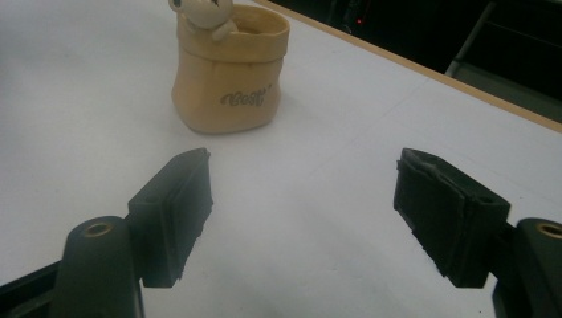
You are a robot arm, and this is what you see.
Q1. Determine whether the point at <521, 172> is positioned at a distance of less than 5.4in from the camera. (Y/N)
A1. N

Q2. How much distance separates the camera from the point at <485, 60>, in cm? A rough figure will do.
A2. 135cm

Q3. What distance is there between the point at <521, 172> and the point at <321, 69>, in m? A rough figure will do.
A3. 0.22m

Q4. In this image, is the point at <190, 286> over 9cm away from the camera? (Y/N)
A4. Y

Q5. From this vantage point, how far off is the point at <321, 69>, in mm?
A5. 345mm

